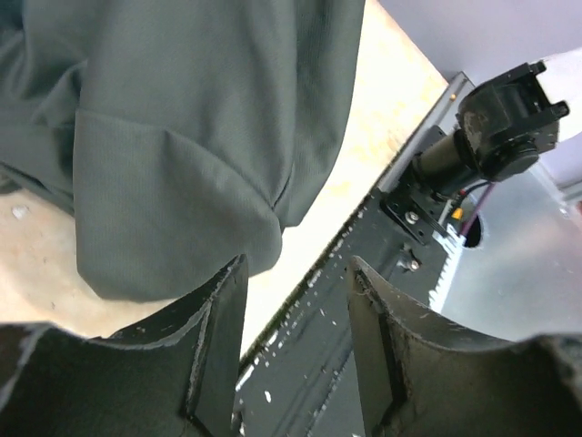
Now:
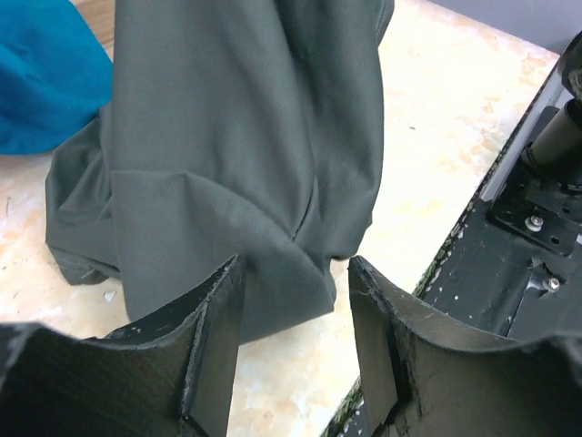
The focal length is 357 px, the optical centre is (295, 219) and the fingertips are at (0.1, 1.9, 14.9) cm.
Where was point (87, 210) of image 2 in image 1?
[3, 106]
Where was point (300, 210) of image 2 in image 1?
[280, 185]
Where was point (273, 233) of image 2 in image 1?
[256, 202]
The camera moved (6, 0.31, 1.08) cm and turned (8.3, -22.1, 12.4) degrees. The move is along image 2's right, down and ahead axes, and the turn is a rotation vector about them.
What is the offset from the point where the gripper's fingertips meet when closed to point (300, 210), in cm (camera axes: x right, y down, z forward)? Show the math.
Same point in image 1: (280, 185)
Lens distortion: small
Corrected for the turn = (280, 185) rotated by (-8.3, 22.1, -12.4) degrees = (420, 225)
Disparity in x = 420 − 300 = 120 px
Pixels from centre = 420 − 295 = 125 px
Depth = (focal length × move right − pixels from centre × move ahead) / disparity = (357 × 6 − 125 × 1.08) / 120 = (2142 − 135) / 120 = 2007 / 120 = 16.7 cm
Right of the camera = (x − centre x) × depth / focal length = (300 − 295) × 16.7 / 357 = 0.2 cm
Down from the camera = (y − centre y) × depth / focal length = (210 − 219) × 16.7 / 357 = -0.4 cm
From the fingertips = (right, down, depth) − fingertips = (0.2, -0.4, 16.7) − (0.1, 1.9, 14.9) = (0.1, -2.3, 1.8) cm
Would closing now pinch that exact spot? no
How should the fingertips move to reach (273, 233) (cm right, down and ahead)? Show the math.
Same point in image 1: (256, 202)
Lens distortion: small
Corrected for the turn = (256, 202) rotated by (-8.3, 22.1, -12.4) degrees = (399, 248)
Disparity in x = 399 − 273 = 126 px
Pixels from centre = 399 − 295 = 104 px
Depth = (focal length × move right − pixels from centre × move ahead) / disparity = (357 × 6 − 104 × 1.08) / 126 = (2142 − 112.32) / 126 = 2029.68 / 126 = 16.1 cm
Right of the camera = (x − centre x) × depth / focal length = (273 − 295) × 16.1 / 357 = -1.0 cm
Down from the camera = (y − centre y) × depth / focal length = (233 − 219) × 16.1 / 357 = 0.6 cm
From the fingertips = (right, down, depth) − fingertips = (-1.0, 0.6, 16.1) − (0.1, 1.9, 14.9) = (-1.1, -1.3, 1.2) cm
Would closing now pinch that exact spot? no
